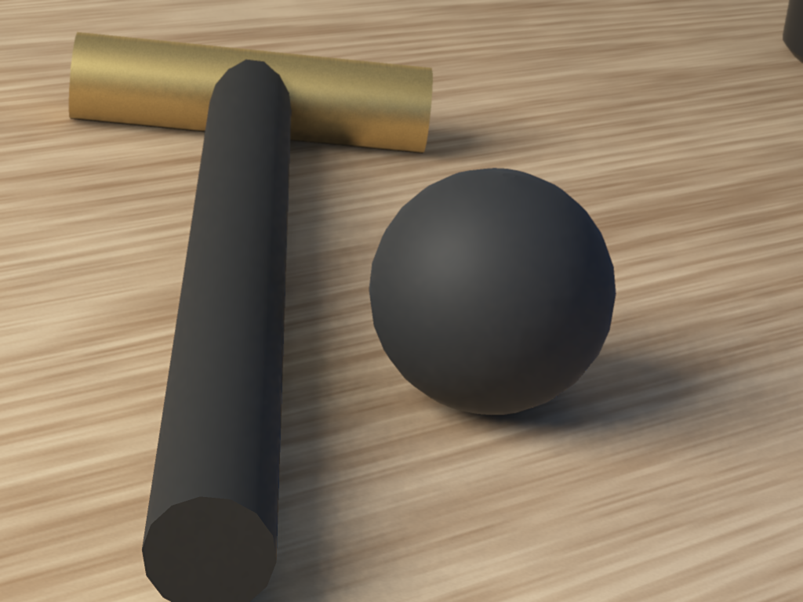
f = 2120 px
checking depth order, the point at [616, 329] or the ball at [492, 291] nearer the camera? Reply in plain English. Answer: The nearer one is the ball at [492, 291].
ok so the point at [798, 281] and the point at [449, 323], which one is further away from the camera in this shot
Reply in plain English. Answer: The point at [798, 281] is deeper.
Estimate the camera's range to the hammer at [234, 274]. Reply in plain English. Answer: Looks like 0.488 metres.
I'm wondering how far the hammer at [234, 274] is from the ball at [492, 291]. Reply in plain English. Answer: Around 0.065 metres, point to point.
The point at [565, 194] is how far from the camera? Reply in plain English. Answer: It's 0.482 metres away.
What's the distance from my viewpoint to the point at [572, 367]? Reply in plain English. Answer: It's about 0.474 metres away.
Work out how far the point at [616, 329] is from the point at [449, 243]. Reply in plain English. Answer: Looks like 0.100 metres.
